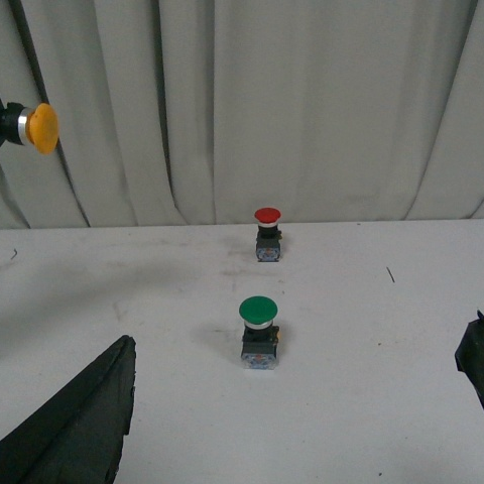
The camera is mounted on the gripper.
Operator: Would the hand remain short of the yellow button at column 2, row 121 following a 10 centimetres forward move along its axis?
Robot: Yes
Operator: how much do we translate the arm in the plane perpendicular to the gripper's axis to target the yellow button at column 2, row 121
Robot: 19 centimetres left, then 1 centimetre up
